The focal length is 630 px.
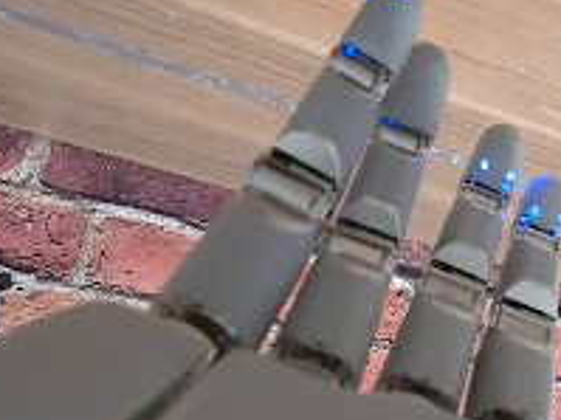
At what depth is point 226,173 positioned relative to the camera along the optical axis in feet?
1.917

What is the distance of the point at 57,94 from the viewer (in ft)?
1.644

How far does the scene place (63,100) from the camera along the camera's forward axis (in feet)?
1.676

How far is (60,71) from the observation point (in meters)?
0.452

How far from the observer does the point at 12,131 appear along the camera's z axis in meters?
0.635

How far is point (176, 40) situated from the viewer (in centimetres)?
35.1

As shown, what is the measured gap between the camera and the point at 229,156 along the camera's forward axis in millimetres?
528

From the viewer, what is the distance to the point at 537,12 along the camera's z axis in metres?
0.222

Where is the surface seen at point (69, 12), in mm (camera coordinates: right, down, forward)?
(-96, -88, 359)

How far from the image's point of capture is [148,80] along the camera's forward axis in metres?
0.420
